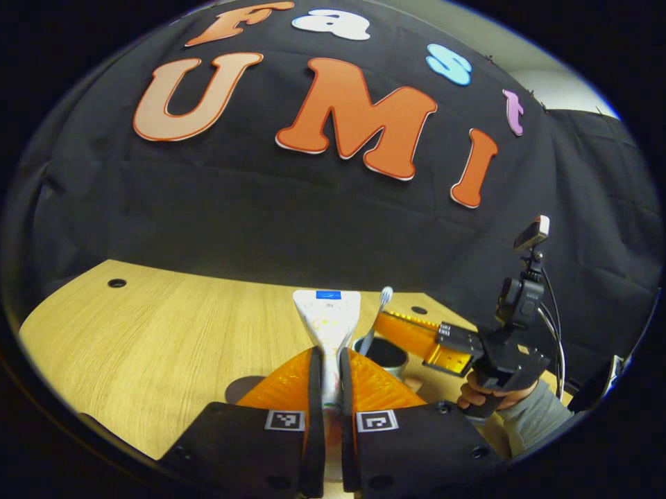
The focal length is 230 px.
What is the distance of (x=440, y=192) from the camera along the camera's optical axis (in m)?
0.71

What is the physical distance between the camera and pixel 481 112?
59.5 cm

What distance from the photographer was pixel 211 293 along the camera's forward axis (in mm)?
565

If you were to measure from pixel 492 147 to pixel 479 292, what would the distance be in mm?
844

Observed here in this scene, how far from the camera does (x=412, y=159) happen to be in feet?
2.05

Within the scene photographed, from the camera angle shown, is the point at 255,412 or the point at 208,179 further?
the point at 208,179

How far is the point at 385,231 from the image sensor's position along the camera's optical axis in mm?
723

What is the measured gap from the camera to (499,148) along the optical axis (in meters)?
0.69

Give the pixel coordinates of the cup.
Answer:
(386,352)

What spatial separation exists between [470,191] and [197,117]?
977 mm

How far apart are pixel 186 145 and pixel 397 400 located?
70.2 centimetres

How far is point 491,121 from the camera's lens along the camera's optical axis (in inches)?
24.44

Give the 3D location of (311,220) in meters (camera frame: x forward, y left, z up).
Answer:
(0.647, 0.062, 0.099)

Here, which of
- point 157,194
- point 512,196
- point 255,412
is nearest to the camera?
point 255,412

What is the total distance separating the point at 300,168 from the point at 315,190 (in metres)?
0.09

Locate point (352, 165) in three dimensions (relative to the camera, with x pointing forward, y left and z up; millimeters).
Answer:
(599, -58, 277)

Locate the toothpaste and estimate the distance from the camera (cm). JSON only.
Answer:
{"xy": [328, 320], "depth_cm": 13.5}

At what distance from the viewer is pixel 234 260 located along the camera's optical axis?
25.33 inches

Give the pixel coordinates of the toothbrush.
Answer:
(386, 296)

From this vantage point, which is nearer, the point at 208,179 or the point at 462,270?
the point at 208,179
